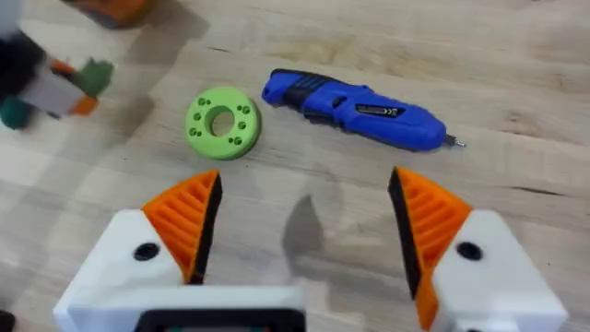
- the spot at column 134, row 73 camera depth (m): 0.45
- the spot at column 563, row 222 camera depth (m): 0.35
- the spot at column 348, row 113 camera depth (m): 0.36
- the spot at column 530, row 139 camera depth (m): 0.37
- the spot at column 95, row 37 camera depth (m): 0.47
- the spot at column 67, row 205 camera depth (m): 0.43
